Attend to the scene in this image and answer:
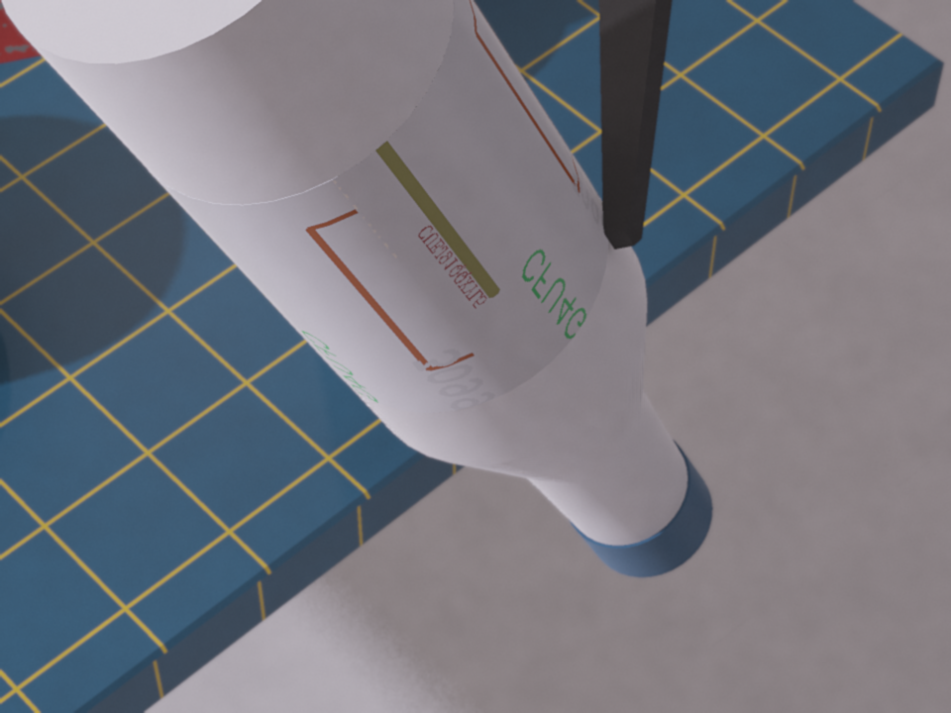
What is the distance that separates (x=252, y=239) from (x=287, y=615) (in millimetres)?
1264

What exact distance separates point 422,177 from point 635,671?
4.114 feet

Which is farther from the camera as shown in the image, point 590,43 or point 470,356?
point 590,43

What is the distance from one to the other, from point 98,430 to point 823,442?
0.967 m

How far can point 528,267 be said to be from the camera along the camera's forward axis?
0.407 m

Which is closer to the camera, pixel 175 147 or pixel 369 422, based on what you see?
pixel 175 147

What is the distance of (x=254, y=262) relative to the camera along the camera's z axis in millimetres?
392

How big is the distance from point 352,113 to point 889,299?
1.480 meters

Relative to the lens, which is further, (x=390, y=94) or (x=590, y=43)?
(x=590, y=43)

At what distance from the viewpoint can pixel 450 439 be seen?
0.441m

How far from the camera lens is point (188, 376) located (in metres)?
0.848

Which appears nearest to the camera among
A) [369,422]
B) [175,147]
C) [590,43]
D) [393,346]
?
[175,147]

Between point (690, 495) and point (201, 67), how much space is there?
0.696 ft

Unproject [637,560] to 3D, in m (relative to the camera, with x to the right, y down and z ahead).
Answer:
(0.036, 0.045, 0.522)

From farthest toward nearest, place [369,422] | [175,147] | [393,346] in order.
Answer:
[369,422] → [393,346] → [175,147]

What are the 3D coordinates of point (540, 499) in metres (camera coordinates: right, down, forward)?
(0.047, 0.103, 1.686)

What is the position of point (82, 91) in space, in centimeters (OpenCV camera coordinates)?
(-6.0, -4.0, 35.6)

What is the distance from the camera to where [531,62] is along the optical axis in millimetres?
945

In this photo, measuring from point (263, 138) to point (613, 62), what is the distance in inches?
4.45

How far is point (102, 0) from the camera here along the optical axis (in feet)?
1.136

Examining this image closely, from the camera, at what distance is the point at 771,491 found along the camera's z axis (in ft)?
5.547

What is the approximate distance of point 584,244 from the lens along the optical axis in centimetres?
42.2

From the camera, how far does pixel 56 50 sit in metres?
0.345
